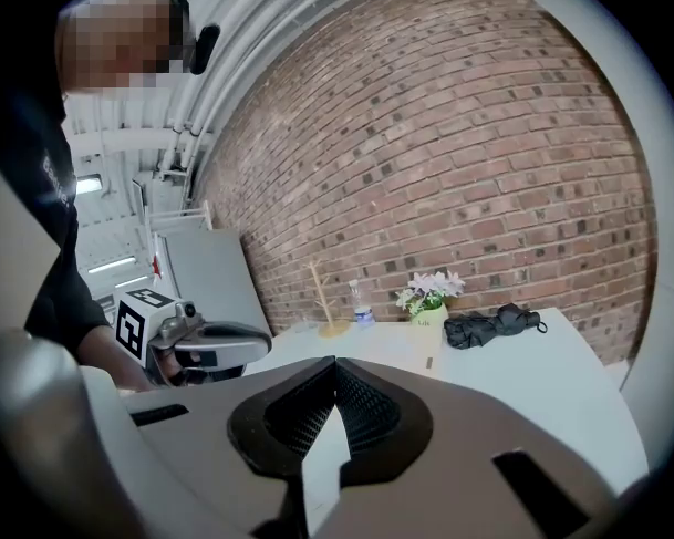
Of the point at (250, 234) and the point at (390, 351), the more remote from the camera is the point at (250, 234).
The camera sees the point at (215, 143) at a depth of 48.4 inches.
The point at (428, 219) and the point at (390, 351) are 17.4 inches apart.
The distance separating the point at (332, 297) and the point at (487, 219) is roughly 28.3 inches.
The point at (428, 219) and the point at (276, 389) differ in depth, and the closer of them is the point at (276, 389).
